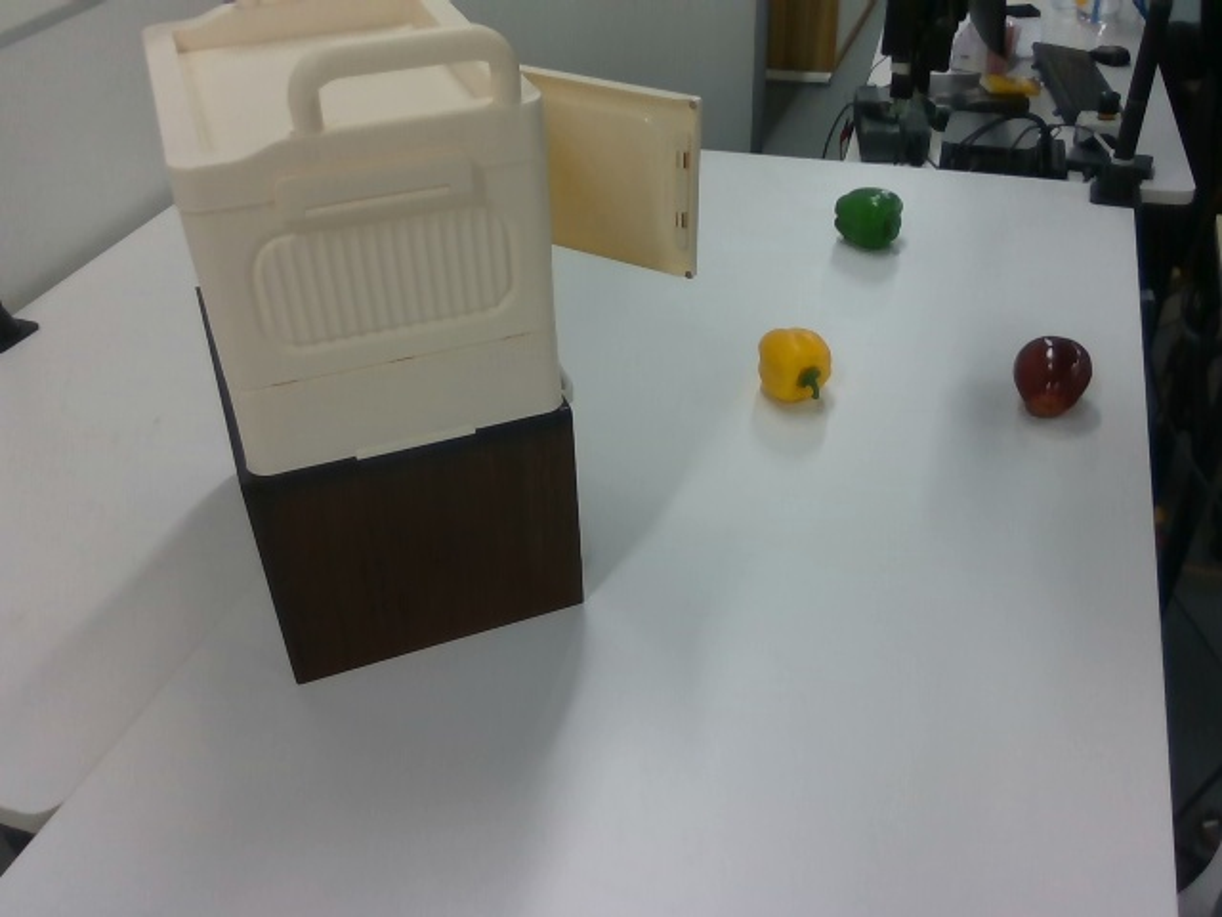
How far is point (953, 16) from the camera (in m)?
1.158
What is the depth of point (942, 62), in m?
1.203
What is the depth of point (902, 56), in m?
1.103
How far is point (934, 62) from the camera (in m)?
1.208
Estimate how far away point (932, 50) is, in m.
1.203
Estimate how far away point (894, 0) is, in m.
1.085
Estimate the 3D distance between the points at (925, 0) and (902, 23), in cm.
3.8
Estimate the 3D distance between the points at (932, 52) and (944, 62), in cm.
1.6
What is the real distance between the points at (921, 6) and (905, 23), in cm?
3.4
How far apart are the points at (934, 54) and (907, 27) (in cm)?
13.0
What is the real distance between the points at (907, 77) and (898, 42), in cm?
3.4
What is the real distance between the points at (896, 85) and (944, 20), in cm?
10.8
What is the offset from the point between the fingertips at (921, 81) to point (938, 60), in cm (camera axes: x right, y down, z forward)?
2.4, -2.9, 2.2
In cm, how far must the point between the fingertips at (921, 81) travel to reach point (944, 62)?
4.4
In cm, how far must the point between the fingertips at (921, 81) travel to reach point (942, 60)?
4.4
